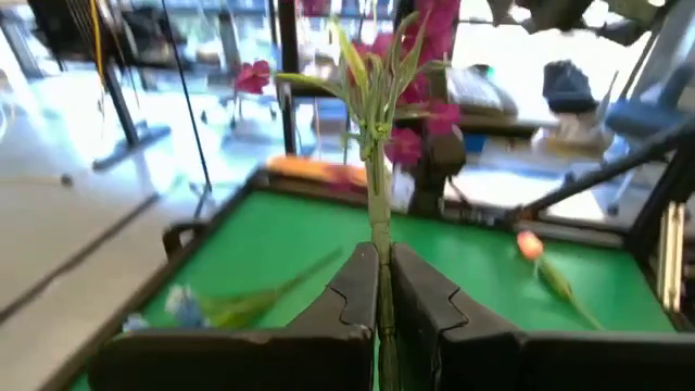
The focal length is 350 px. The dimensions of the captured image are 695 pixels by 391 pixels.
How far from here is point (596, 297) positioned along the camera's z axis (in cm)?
52.2

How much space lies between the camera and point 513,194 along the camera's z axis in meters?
0.71

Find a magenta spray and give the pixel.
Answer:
[440, 118]

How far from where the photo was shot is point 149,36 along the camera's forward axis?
224.6 centimetres

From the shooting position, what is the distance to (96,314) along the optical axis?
58.30 inches

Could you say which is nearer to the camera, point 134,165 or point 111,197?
point 111,197

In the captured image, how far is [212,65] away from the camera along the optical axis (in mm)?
1931

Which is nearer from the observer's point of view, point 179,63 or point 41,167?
point 179,63

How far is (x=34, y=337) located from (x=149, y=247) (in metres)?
0.58

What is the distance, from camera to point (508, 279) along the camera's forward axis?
0.55 meters

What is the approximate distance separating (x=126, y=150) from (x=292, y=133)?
54.51 inches

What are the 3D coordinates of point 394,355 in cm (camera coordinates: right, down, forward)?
(1.1, 4.0, 8.9)

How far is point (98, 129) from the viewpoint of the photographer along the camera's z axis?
3002 mm

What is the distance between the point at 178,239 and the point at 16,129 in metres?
3.53

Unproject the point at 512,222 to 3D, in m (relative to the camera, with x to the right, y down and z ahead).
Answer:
(0.292, 0.042, 0.635)

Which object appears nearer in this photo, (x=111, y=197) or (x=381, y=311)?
(x=381, y=311)

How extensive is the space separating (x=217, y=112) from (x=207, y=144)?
2.188 feet

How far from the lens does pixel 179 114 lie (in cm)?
330.6
